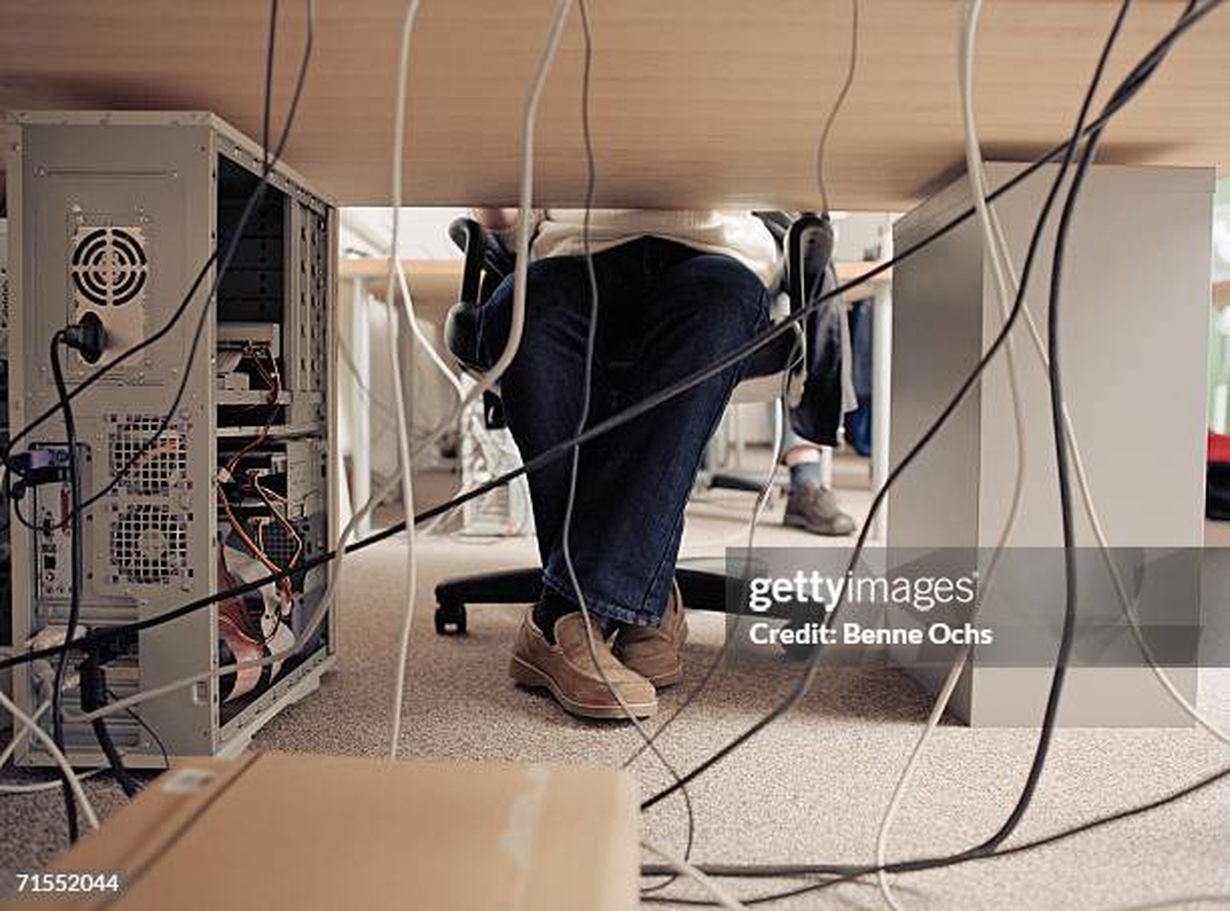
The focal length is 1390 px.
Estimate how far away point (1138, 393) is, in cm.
146.4
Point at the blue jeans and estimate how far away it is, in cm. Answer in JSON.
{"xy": [628, 367], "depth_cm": 167.1}
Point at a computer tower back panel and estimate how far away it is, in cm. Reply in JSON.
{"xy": [159, 445], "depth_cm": 131.4}
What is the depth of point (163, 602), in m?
1.313
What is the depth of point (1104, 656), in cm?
146.9
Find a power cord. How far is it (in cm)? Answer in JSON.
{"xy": [73, 576], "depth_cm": 129.0}
